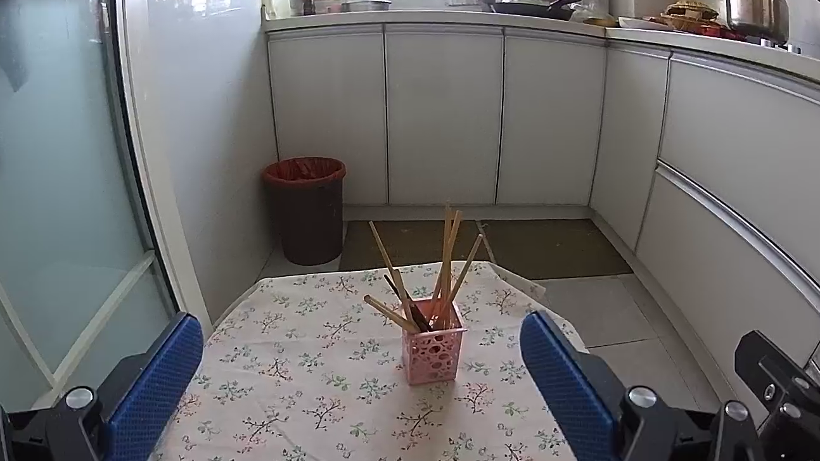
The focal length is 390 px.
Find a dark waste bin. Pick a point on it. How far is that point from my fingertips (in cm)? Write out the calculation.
Where the fingertips would meet: at (363, 309), depth: about 13.1 cm
Dark waste bin: at (305, 208), depth: about 117.9 cm
Forward = object depth - fingertip depth = 117.9 - 13.1 = 104.8 cm
Right of the fingertips: about -17.9 cm
Down from the fingertips: about -3.3 cm
Total distance = sqrt(forward^2 + right^2 + down^2) = sqrt(104.8^2 + (-17.9)^2 + (-3.3)^2) = 106.4 cm
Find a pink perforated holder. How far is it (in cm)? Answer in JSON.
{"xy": [431, 354], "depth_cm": 48.4}
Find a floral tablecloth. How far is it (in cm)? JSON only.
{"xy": [325, 452], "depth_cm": 40.8}
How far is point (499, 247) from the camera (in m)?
1.33
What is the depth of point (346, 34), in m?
1.21
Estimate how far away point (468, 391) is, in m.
0.49
